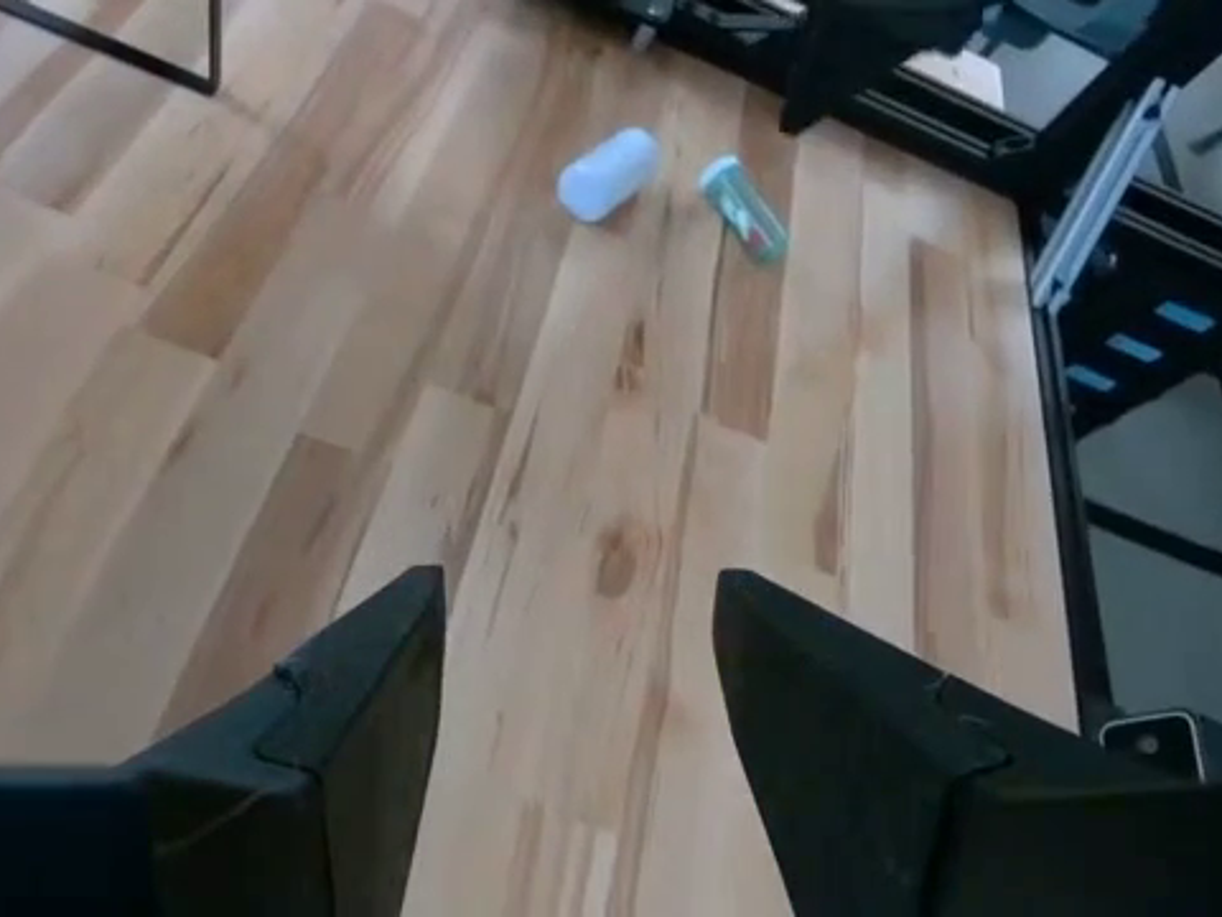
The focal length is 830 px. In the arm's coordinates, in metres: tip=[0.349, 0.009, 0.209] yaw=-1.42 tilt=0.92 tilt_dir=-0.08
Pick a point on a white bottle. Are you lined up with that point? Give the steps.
White bottle: at (602, 179)
Going straight down, the gripper lands at: (378, 827)
Error right in the image ≈ 0.092 m
Error up in the image ≈ 0.330 m
Image right, in the arm's axes = (cos(yaw), sin(yaw)) = (cos(-1.42), sin(-1.42)) = (0.150, -0.989)
Image up, in the arm's axes = (-sin(yaw), cos(yaw)) = (0.989, 0.150)
Move = error right × image right + error up × image up = 0.092 × (0.150, -0.989) + 0.330 × (0.989, 0.150) = (0.340, -0.041) m
Target = tip + move = (0.349, 0.009) + (0.340, -0.041) = (0.689, -0.032) m
Distance to move = √(0.340² + (-0.041)²) = 0.342 m
Lined up (within 0.02 m)? 0.342 ≥ 0.02, so no
